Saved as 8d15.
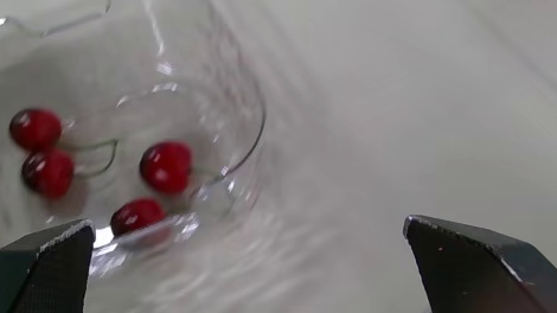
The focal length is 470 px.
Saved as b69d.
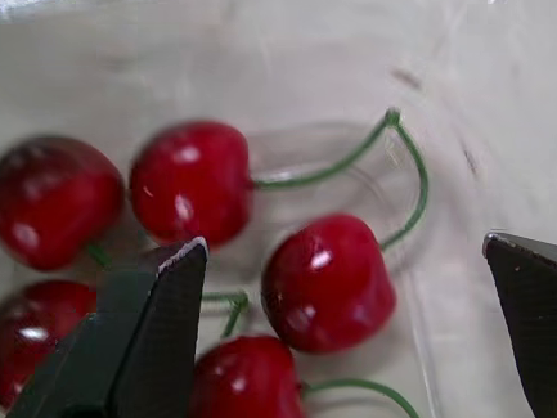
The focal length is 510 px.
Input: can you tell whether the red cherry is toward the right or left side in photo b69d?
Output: Left
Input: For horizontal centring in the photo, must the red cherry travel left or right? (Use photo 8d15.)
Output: Right
